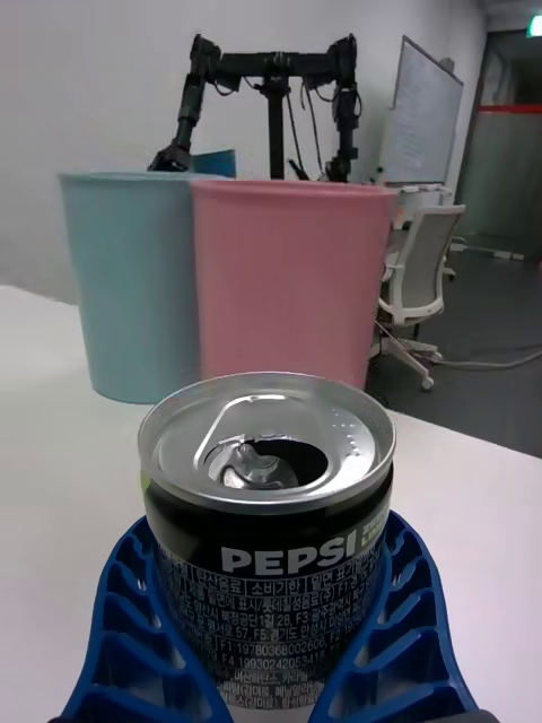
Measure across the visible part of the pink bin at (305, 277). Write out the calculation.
Real size ≈ 14.1 cm
Opposite edges: (197, 276), (378, 287)
Size in pixels = √((378 - 197)² + (287 - 276)²) = 181 px
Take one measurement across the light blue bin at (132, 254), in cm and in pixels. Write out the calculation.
Real size ≈ 22.4 cm
Opposite edges: (131, 173), (131, 401)
Size in pixels = 401 - 173 = 228 px
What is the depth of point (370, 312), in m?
0.350
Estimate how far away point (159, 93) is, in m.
1.795
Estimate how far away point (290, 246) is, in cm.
29.6
